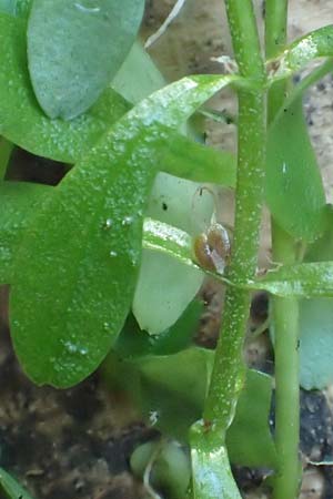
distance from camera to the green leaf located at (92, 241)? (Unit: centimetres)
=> 4.1 centimeters
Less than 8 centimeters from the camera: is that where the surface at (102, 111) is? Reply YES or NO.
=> YES
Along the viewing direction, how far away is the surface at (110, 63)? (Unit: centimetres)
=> 4.7 centimeters
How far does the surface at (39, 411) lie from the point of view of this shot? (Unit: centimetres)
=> 5.7 centimeters
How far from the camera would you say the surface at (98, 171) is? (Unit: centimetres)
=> 4.0 centimeters
